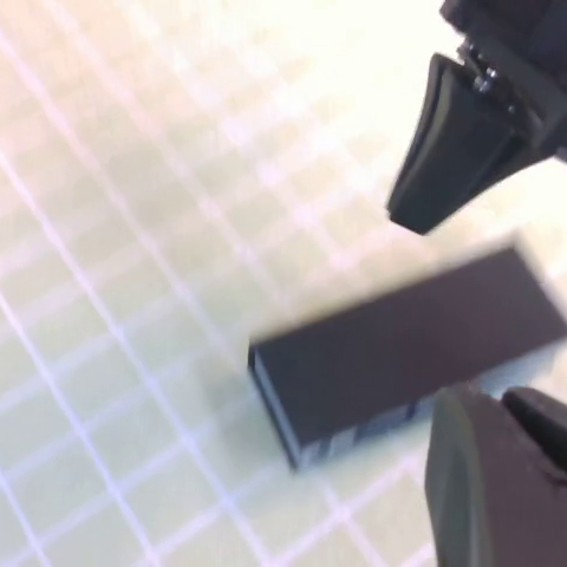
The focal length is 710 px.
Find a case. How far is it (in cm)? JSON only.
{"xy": [412, 347], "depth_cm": 37.0}
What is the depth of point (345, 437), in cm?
36.8
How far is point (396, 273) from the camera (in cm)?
43.3
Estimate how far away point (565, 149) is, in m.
0.243
